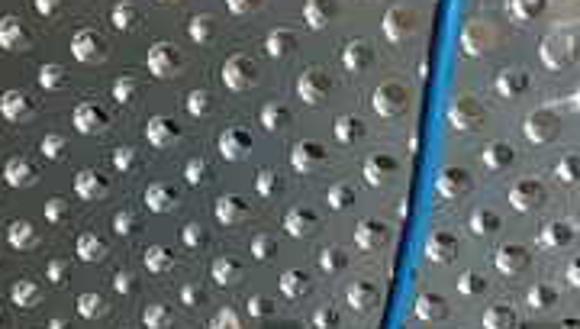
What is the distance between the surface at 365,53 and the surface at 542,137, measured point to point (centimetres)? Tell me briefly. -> The distance from the surface at 365,53 to the surface at 542,137 is 5.1 cm.
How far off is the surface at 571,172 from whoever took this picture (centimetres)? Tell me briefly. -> In camera coordinates, the surface at 571,172 has a depth of 25.3 cm.
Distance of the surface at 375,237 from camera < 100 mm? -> No
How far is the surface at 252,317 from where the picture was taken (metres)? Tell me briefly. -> Along the camera's viewing axis, the surface at 252,317 is 0.289 m out.
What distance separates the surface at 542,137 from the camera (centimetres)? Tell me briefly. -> Looking through the camera, the surface at 542,137 is about 25.0 cm away.
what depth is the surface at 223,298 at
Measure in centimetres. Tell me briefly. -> The surface at 223,298 lies at roughly 28.8 cm from the camera.
